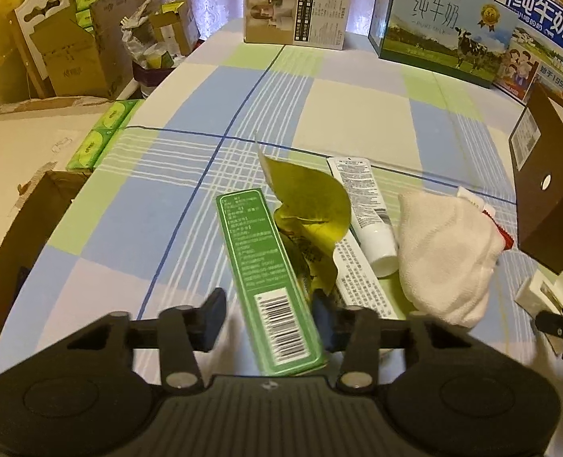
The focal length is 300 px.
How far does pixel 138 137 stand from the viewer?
0.302 meters

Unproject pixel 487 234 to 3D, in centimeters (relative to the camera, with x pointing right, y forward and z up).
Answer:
(14.3, 17.2, -0.5)

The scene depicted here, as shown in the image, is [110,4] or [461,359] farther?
[110,4]

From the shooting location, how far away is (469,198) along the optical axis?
0.824 ft

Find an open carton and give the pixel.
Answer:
(9, 247)

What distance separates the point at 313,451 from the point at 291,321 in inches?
3.91

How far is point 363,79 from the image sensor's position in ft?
1.364

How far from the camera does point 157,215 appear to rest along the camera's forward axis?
0.242 metres

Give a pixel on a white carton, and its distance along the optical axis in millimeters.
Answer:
(358, 275), 178 millimeters

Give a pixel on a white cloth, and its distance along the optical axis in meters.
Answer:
[446, 247], 0.175 meters

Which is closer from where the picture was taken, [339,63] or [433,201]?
[433,201]

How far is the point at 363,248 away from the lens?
21.5cm

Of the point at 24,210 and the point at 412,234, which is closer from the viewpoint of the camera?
the point at 412,234

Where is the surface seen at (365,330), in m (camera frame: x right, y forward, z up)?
(0.026, 0.086, -0.031)

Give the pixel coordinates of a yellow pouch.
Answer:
(309, 207)

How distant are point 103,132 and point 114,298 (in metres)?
0.557

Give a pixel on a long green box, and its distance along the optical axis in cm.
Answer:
(262, 263), 15.8 cm

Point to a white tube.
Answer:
(366, 203)

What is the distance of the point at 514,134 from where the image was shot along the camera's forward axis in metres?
0.345

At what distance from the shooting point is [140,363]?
0.169 metres

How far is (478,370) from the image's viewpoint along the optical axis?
0.056 metres

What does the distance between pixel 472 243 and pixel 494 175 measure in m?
0.220

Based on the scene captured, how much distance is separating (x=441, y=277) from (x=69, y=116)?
110.7 cm
